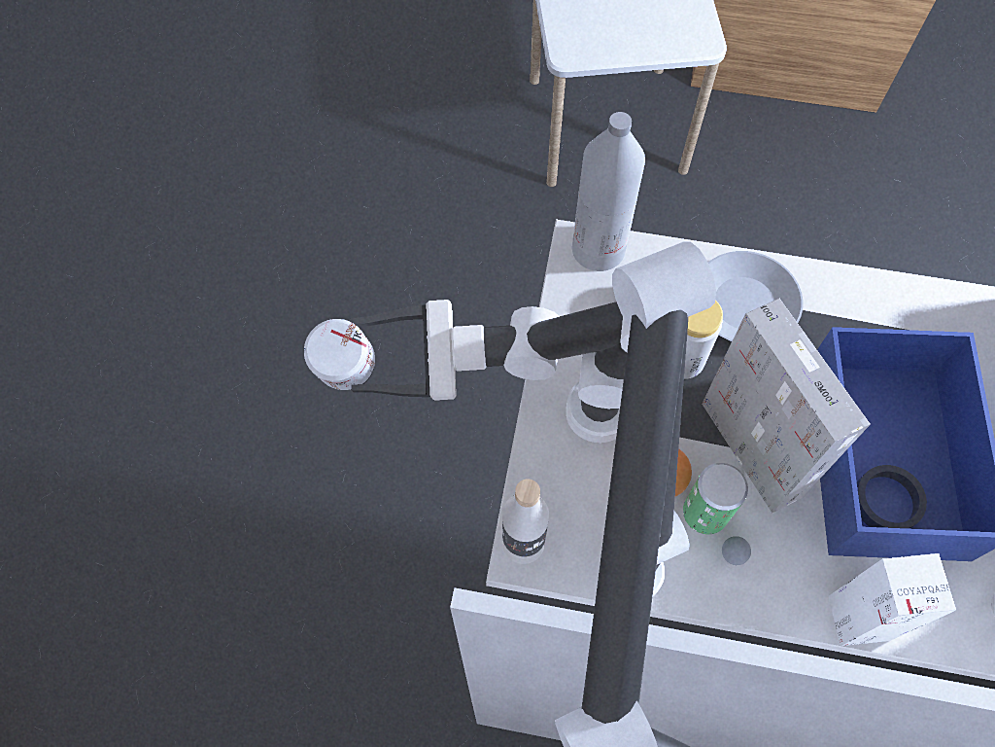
Query: Distance of the bottle at pixel (525, 523) from the lens?
Result: about 3.8 ft
Query: Distance of the can at pixel (715, 498) from the lens?
Result: about 4.0 ft
Query: Distance of the spot at (317, 9) from the lens?
Result: about 9.7 ft
Query: Distance of the spot at (285, 157) from the lens?
Result: about 8.9 ft
Query: Distance of the jar at pixel (339, 354) from the lens?
Result: about 4.3 ft
